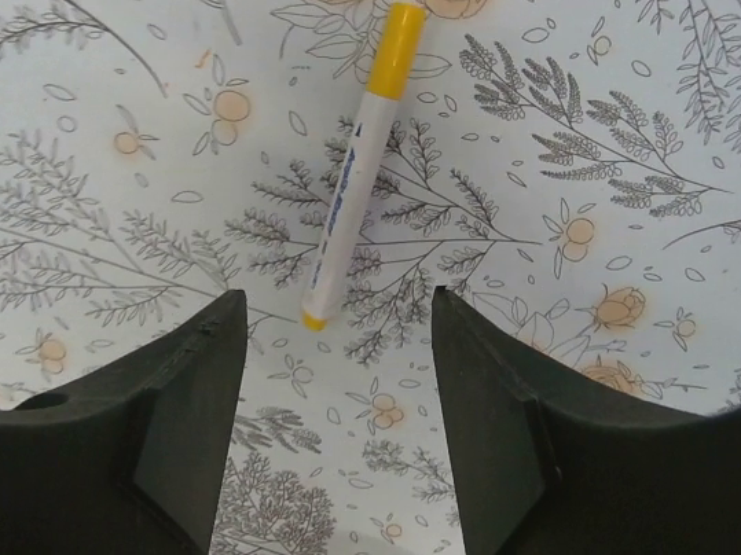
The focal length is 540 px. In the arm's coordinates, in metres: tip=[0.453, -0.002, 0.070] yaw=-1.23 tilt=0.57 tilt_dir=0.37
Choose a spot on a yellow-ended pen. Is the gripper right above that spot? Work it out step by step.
Yellow-ended pen: at (326, 280)
Spot straight below the gripper: (343, 239)
Error right in the picture ≈ -0.007 m
Error up in the picture ≈ -0.016 m
Picture right, in the arm's axes = (cos(yaw), sin(yaw)) = (cos(-1.23), sin(-1.23)) = (0.334, -0.942)
Picture up, in the arm's axes = (-sin(yaw), cos(yaw)) = (0.942, 0.334)
Move = error right * picture right + error up * picture up = -0.007 * (0.334, -0.942) + (-0.016) * (0.942, 0.334) = (-0.017, 0.001) m
Goal = tip + move = (0.453, -0.002) + (-0.017, 0.001) = (0.436, -0.001) m
Length of the move = sqrt((-0.017)^2 + 0.001^2) = 0.017 m
Lined up (within 0.02 m)? 0.017 < 0.02, so yes
